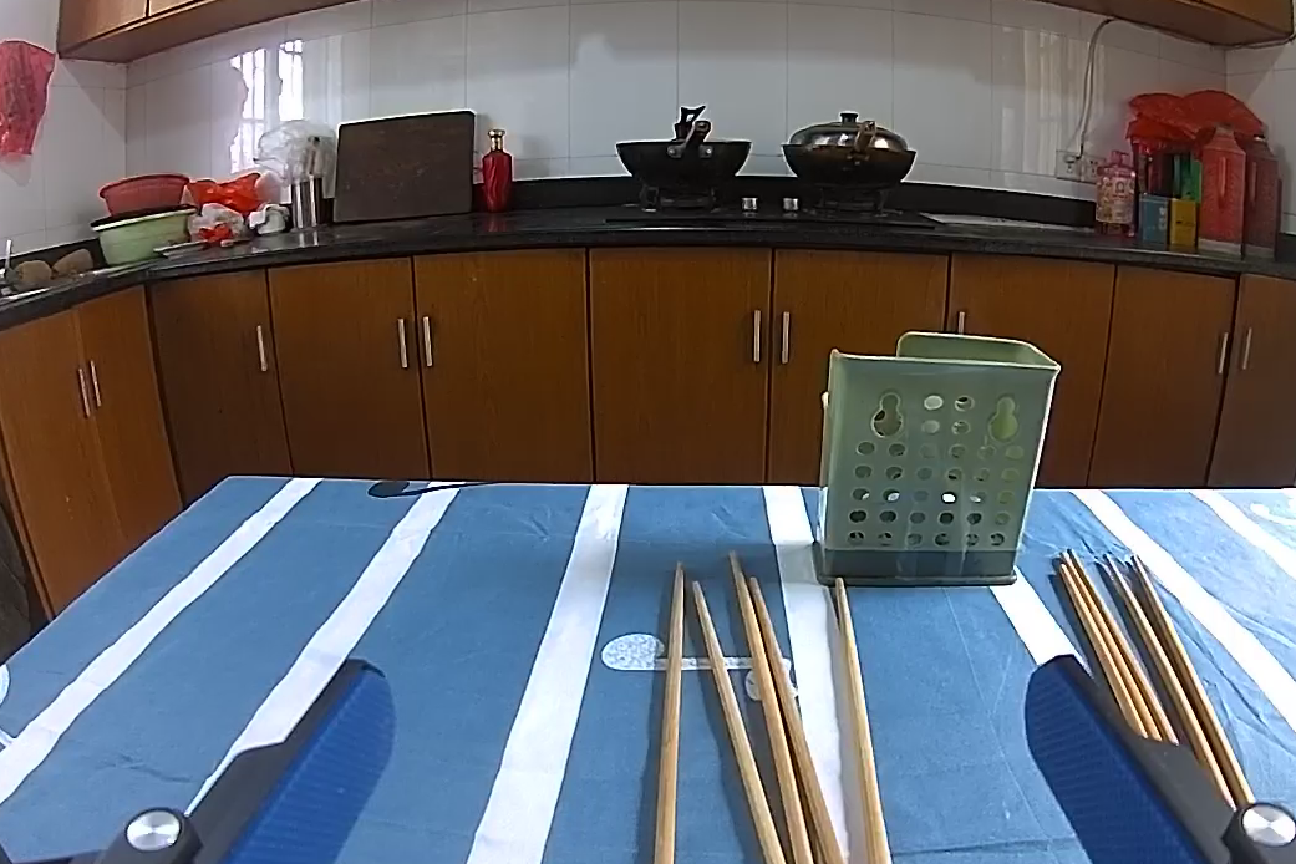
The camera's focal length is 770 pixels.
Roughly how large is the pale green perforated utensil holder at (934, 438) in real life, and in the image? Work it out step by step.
True size ≈ 15.1 cm
Edges: (927, 582), (946, 334)
Apparent size = sqrt((946 - 927)^2 + (582 - 334)^2) = 249 px
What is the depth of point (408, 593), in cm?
42.0
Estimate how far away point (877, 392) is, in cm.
39.9
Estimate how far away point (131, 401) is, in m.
1.413
